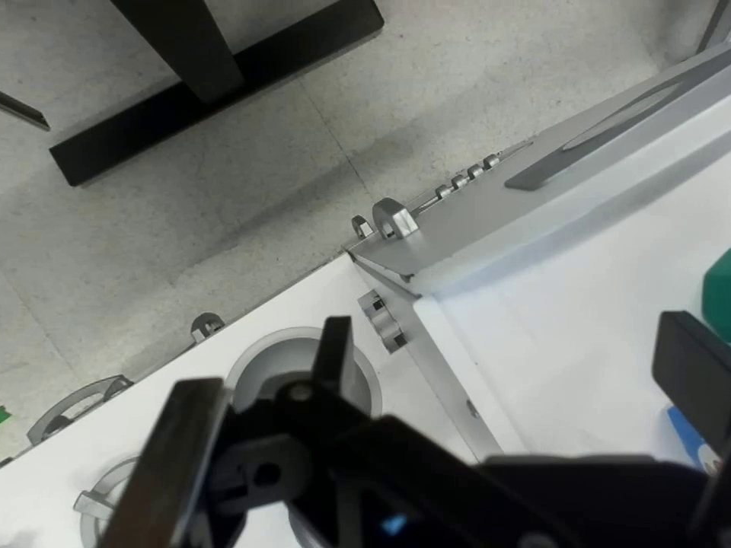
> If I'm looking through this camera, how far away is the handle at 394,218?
371 mm or so.
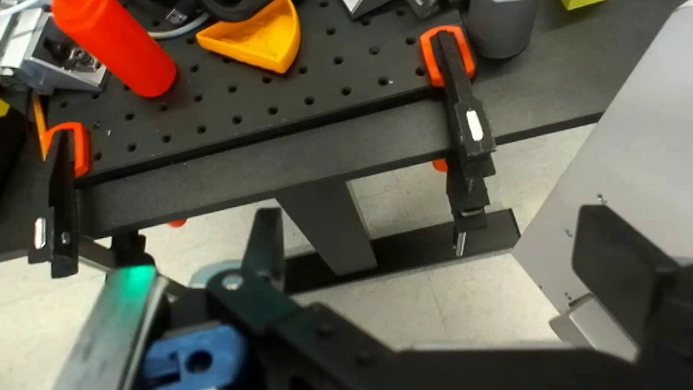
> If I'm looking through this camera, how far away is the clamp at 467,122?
320 mm or so.
